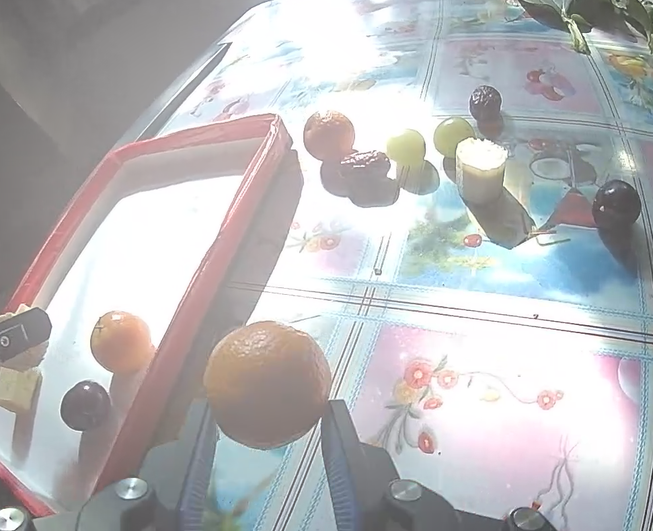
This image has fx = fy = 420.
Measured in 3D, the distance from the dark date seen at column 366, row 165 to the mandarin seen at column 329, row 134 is 0.037 meters.
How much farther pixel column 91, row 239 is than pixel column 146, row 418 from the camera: 0.160 meters.
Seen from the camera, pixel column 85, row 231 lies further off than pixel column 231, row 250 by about 0.109 meters.
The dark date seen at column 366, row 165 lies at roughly 0.238 meters from the camera.
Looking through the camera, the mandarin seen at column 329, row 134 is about 0.256 meters away.
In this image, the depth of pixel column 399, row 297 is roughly 0.195 meters.
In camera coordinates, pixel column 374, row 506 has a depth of 0.071 meters.
